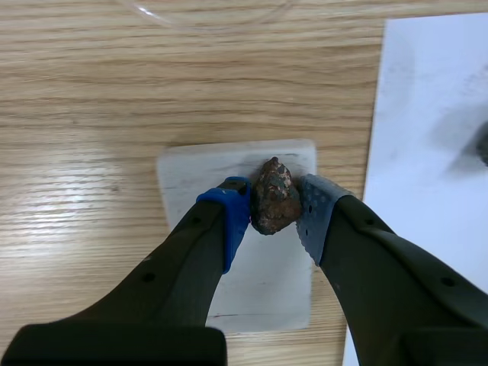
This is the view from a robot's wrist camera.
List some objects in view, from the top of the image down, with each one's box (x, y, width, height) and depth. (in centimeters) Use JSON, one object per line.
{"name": "white paper sheet", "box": [364, 14, 124, 278], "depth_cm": 12.8}
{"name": "white paper sheet", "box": [157, 140, 159, 192], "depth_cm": 13.6}

